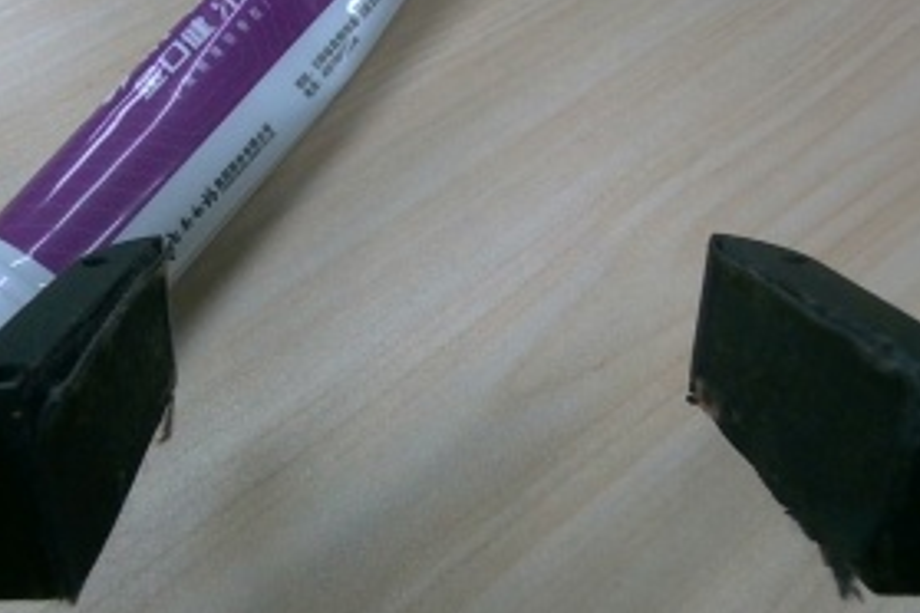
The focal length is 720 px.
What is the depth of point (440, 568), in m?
0.12
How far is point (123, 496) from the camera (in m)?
0.08
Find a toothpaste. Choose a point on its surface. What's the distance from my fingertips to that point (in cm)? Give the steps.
Where the fingertips would meet: pixel (440, 271), depth ≈ 11.4 cm
Toothpaste: pixel (159, 166), depth ≈ 12.7 cm
Ahead = object depth - fingertip depth = 12.7 - 11.4 = 1.3 cm
Right of the fingertips ≈ -4.8 cm
Down from the fingertips ≈ -1.8 cm
Distance = sqrt(ahead^2 + right^2 + down^2) = sqrt(1.3^2 + (-4.8)^2 + (-1.8)^2) = 5.3 cm
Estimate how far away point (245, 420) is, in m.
0.13
